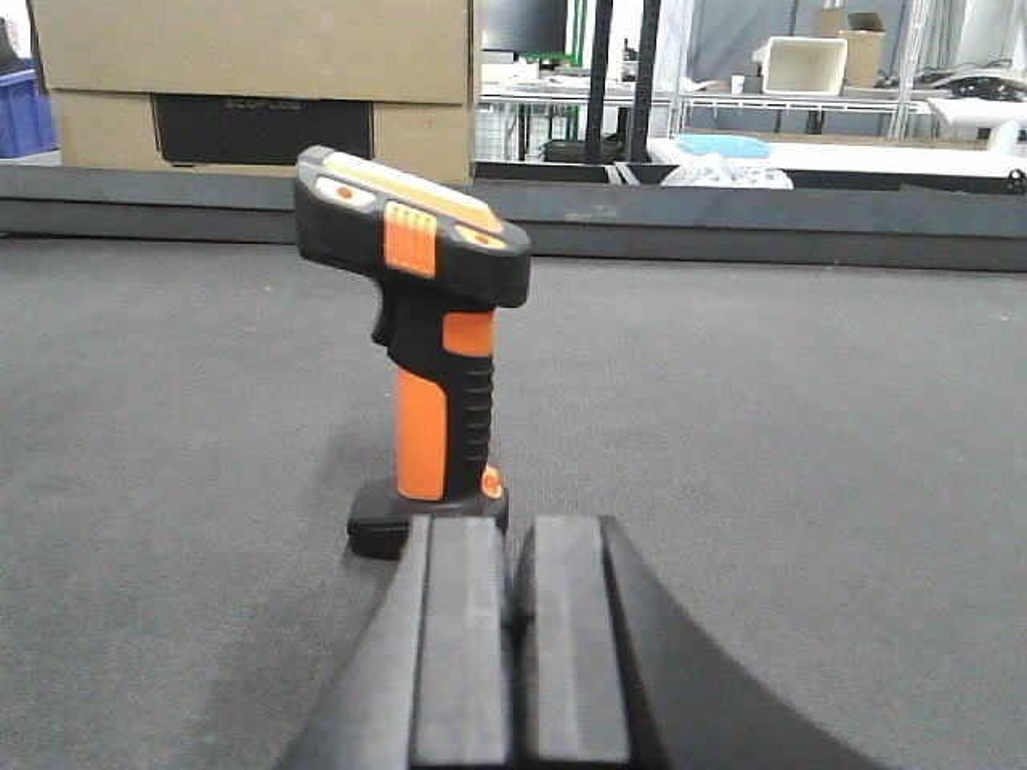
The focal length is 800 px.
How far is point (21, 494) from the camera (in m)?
0.424
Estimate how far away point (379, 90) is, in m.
0.896
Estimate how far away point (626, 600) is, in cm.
9.5
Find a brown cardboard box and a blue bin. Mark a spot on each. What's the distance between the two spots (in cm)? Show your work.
Brown cardboard box: at (300, 48), depth ≈ 87.7 cm
Blue bin: at (26, 116), depth ≈ 162.0 cm
Gap across the image ≈ 77.0 cm
Depth gap = 162.0 - 87.7 = 74.3 cm
Total distance = √(gap across the image² + depth gap²) = √(77.0² + 74.3²) = 107.0 cm
